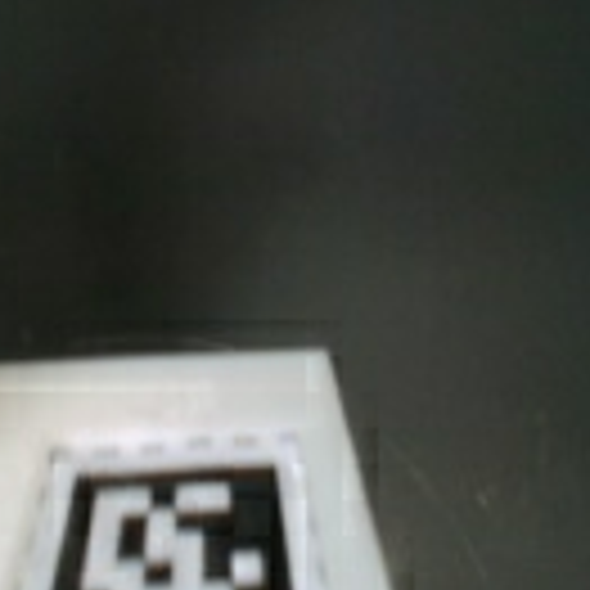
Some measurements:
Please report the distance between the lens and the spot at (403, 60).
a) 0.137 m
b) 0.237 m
a) 0.137 m
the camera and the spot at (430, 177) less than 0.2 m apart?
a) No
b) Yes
b) Yes
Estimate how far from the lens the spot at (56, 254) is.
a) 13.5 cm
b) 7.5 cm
a) 13.5 cm
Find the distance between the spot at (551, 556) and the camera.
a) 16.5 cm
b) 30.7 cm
a) 16.5 cm
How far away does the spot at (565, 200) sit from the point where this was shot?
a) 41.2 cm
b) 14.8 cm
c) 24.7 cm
b) 14.8 cm
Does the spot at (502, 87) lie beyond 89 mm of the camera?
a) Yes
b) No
a) Yes
